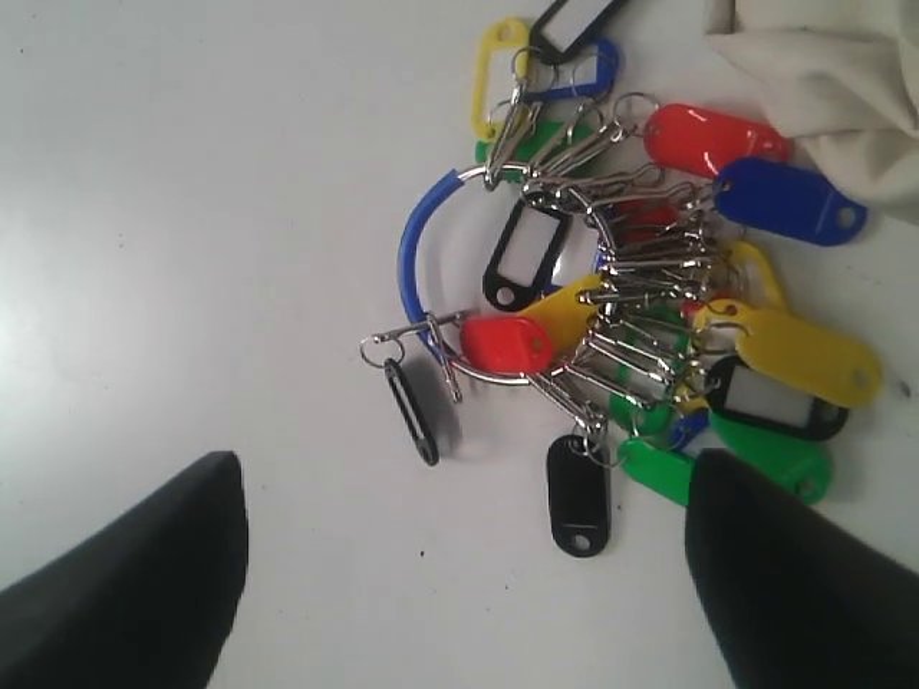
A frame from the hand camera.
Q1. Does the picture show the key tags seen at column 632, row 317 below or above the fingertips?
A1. In the picture, the key tags seen at column 632, row 317 is above the fingertips.

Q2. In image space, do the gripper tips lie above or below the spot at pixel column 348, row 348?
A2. In the 2D image, the gripper tips are below the spot at pixel column 348, row 348.

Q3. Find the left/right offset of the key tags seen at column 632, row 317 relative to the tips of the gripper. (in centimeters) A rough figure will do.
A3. Roughly 6 cm to the right for the key tags seen at column 632, row 317.

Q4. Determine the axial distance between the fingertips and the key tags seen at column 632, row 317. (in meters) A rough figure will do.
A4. About 0.13 m along the axis.

